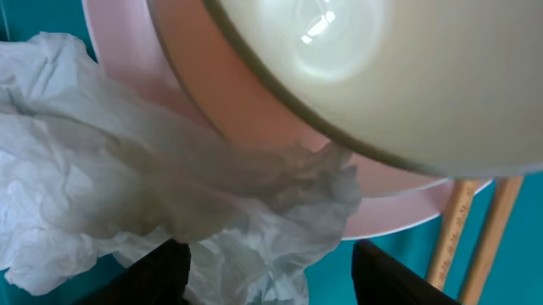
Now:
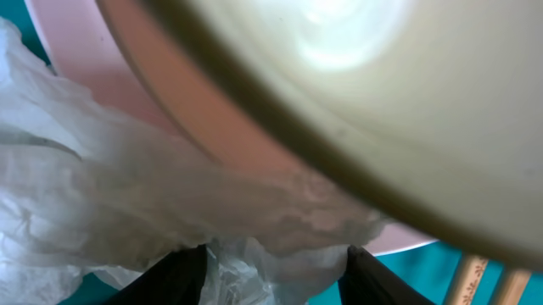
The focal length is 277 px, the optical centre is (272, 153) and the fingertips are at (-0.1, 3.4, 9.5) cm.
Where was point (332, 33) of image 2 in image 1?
[322, 52]
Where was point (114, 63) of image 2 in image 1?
[156, 72]
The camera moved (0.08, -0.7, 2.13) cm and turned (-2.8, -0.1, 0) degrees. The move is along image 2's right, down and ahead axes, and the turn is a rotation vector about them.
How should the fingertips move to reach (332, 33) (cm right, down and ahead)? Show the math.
Match in image 1: (322, 52)
Lens distortion: small, but the parallax is too slight for a reliable depth
Estimated depth ≈ 9.3 cm
Right of the camera = (x - centre x) × depth / focal length = (332 - 272) × 9.3 / 277 = 2.0 cm
Down from the camera = (y - centre y) × depth / focal length = (33 - 153) × 9.3 / 277 = -4.0 cm
From the fingertips = (right, down, depth) - fingertips = (2.0, -4.0, 9.3) - (-0.1, 3.4, 9.5) = (2.1, -7.4, -0.2) cm
Between the fingers? no
